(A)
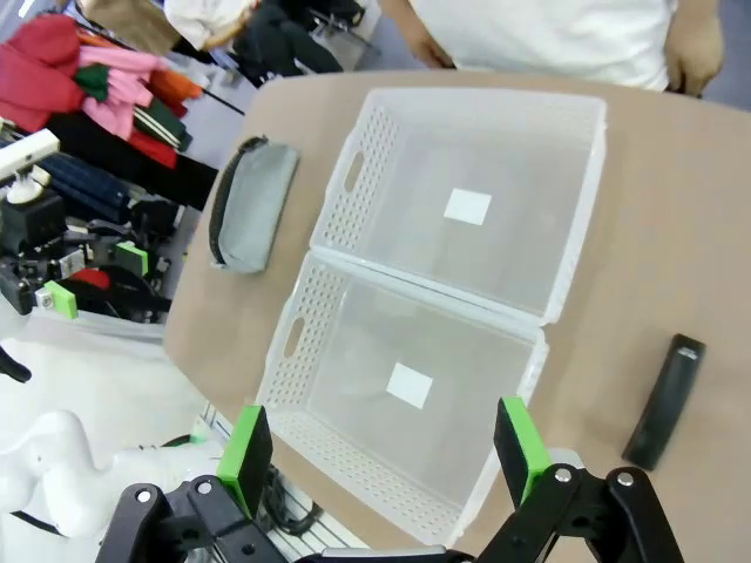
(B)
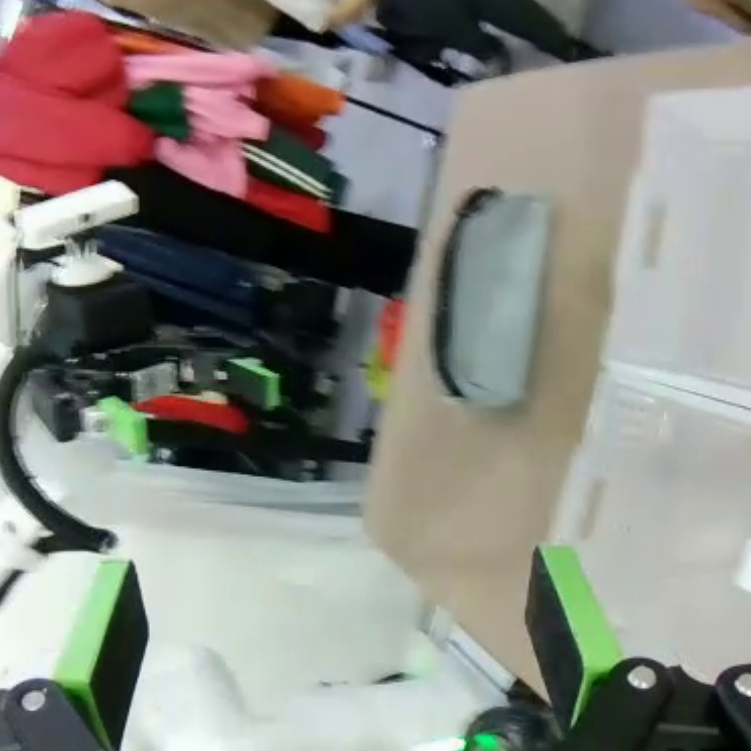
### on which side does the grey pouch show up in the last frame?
right

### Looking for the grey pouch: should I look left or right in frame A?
left

